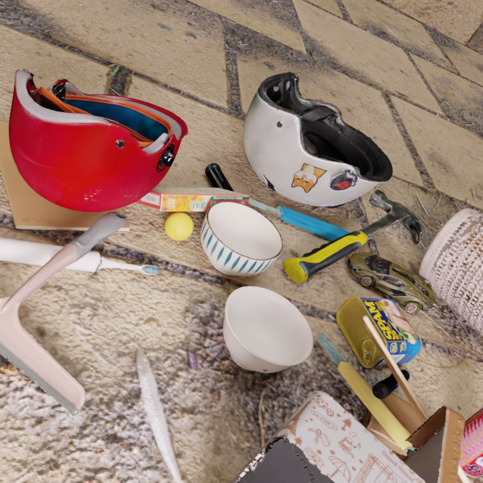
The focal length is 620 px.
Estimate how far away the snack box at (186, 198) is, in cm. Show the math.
Opposite edges: (138, 200), (249, 199)
Real size ≈ 16.3 cm
Size in pixels = √((249 - 138)² + (200 - 199)²) = 111 px
Distance = focal length · real size / size in pixels = 620 · 16.3 / 111 = 91.0 cm
